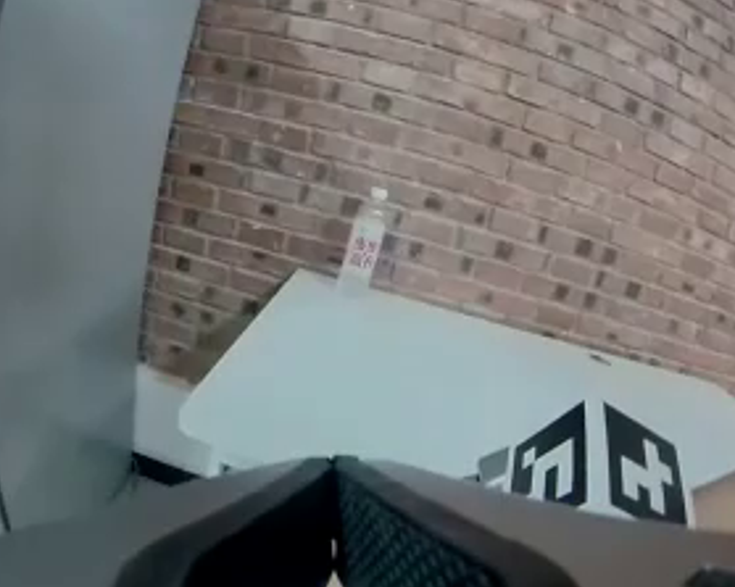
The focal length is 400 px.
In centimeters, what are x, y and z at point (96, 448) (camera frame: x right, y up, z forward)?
(-60.6, -36.8, 75.3)

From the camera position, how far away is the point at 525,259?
88.3 cm

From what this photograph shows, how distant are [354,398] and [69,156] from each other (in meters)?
0.51

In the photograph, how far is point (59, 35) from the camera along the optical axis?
1.108 ft

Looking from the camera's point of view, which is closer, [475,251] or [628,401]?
[628,401]

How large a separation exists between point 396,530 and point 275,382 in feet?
1.28

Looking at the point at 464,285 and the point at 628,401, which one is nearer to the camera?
the point at 628,401

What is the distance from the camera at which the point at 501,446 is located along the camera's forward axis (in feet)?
1.53

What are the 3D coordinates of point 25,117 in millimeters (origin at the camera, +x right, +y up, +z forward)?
(-400, 205, 338)

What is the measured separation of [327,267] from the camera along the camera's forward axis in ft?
2.90

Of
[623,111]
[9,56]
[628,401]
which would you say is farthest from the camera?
[623,111]

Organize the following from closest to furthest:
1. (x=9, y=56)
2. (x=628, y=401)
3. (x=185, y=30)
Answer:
(x=9, y=56)
(x=185, y=30)
(x=628, y=401)

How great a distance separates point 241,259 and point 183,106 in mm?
375

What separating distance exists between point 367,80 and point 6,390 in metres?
0.86

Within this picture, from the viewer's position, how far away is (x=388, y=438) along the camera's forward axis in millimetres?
421

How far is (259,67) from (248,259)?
1.413ft

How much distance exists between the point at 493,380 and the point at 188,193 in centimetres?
74.0

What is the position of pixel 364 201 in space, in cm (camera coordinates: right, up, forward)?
(-0.4, 19.9, 84.0)

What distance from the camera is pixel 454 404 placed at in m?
0.53

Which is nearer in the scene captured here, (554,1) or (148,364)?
(554,1)

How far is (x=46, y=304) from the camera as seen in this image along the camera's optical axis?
482mm

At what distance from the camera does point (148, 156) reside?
2.192 ft

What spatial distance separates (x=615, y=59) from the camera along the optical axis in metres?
0.74
